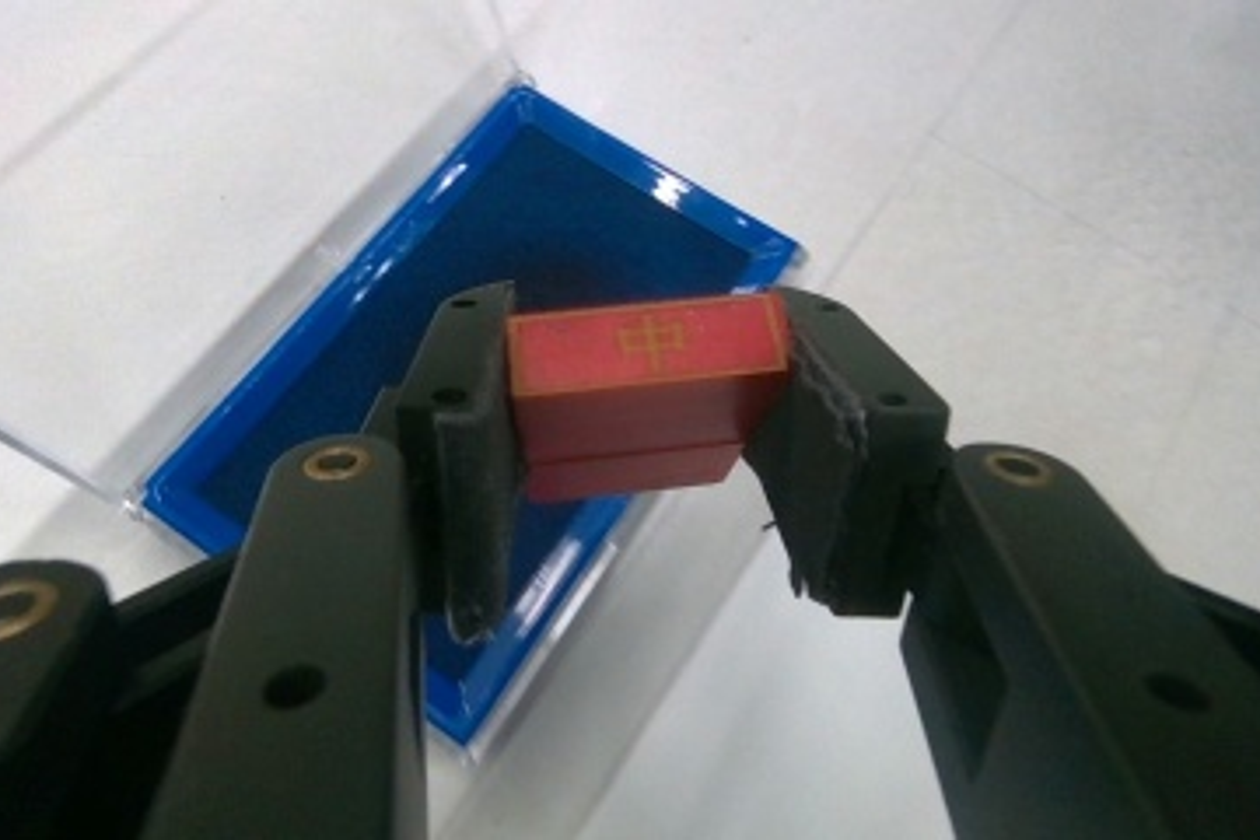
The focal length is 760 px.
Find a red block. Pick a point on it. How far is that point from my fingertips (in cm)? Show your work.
Where the fingertips would meet: at (618, 387), depth: about 10.8 cm
Red block: at (649, 379), depth: about 7.8 cm
Forward = object depth - fingertip depth = 7.8 - 10.8 = -3.0 cm
Right of the fingertips: about 0.2 cm
Down from the fingertips: about 0.0 cm
Total distance = sqrt(forward^2 + right^2 + down^2) = sqrt((-3.0)^2 + 0.2^2 + 0.0^2) = 3.0 cm
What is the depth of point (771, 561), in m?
0.169
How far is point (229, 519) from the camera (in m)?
0.151
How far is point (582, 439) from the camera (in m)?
0.092
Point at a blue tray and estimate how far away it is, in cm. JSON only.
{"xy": [551, 211], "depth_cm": 18.1}
